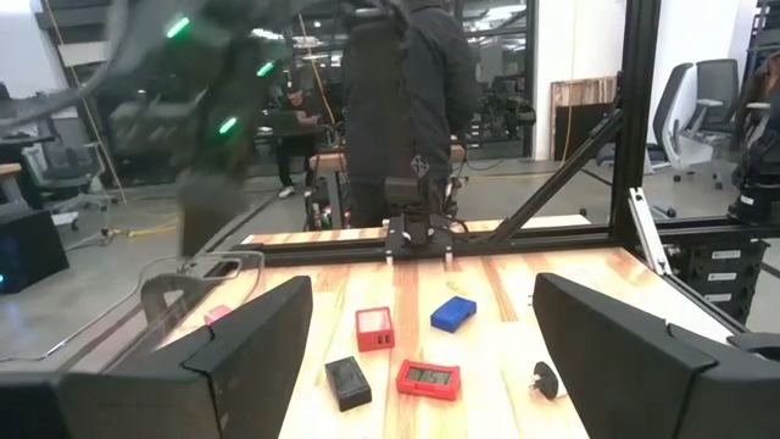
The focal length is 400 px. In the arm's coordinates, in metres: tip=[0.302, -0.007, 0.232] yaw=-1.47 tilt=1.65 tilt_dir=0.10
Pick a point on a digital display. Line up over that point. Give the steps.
Digital display: at (423, 376)
Spot straight below the gripper: below the picture
Error right in the picture ≈ 0.003 m
Error up in the picture ≈ 0.262 m
Picture right, in the arm's axes = (cos(yaw), sin(yaw)) = (cos(-1.47), sin(-1.47)) = (0.101, -0.995)
Picture up, in the arm's axes = (-sin(yaw), cos(yaw)) = (0.995, 0.101)
Move = error right · picture right + error up · picture up = 0.003 · (0.101, -0.995) + 0.262 · (0.995, 0.101) = (0.261, 0.023) m
Target = tip + move = (0.302, -0.007) + (0.261, 0.023) = (0.563, 0.016) m
Length of the move = √(0.261² + 0.023²) = 0.262 m
Lined up before moving (within 0.02 m)? 0.262 ≥ 0.02, so no
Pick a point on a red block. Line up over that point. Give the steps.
Red block: at (374, 331)
Spot straight below the gripper: below the picture
Error right in the picture ≈ -0.051 m
Error up in the picture ≈ 0.335 m
Picture right, in the arm's axes = (cos(yaw), sin(yaw)) = (cos(-1.47), sin(-1.47)) = (0.101, -0.995)
Picture up, in the arm's axes = (-sin(yaw), cos(yaw)) = (0.995, 0.101)
Move = error right · picture right + error up · picture up = -0.051 · (0.101, -0.995) + 0.335 · (0.995, 0.101) = (0.328, 0.085) m
Target = tip + move = (0.302, -0.007) + (0.328, 0.085) = (0.630, 0.078) m
Length of the move = √(0.328² + 0.085²) = 0.339 m
Lined up before moving (within 0.02 m)? 0.339 ≥ 0.02, so no
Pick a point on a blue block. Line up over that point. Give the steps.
Blue block: at (458, 309)
Spot straight below the gripper: below the picture
Error right in the picture ≈ 0.061 m
Error up in the picture ≈ 0.386 m
Picture right, in the arm's axes = (cos(yaw), sin(yaw)) = (cos(-1.47), sin(-1.47)) = (0.101, -0.995)
Picture up, in the arm's axes = (-sin(yaw), cos(yaw)) = (0.995, 0.101)
Move = error right · picture right + error up · picture up = 0.061 · (0.101, -0.995) + 0.386 · (0.995, 0.101) = (0.390, -0.022) m
Target = tip + move = (0.302, -0.007) + (0.390, -0.022) = (0.692, -0.029) m
Length of the move = √(0.390² + (-0.022)²) = 0.391 m
Lined up before moving (within 0.02 m)? 0.391 ≥ 0.02, so no
